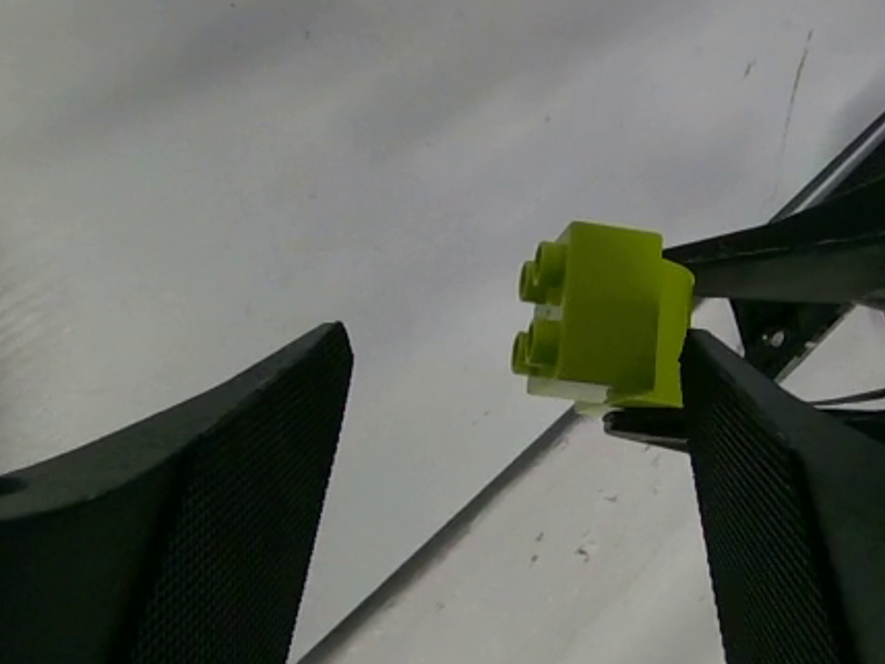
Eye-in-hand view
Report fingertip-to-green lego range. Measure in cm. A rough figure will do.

around 2 centimetres

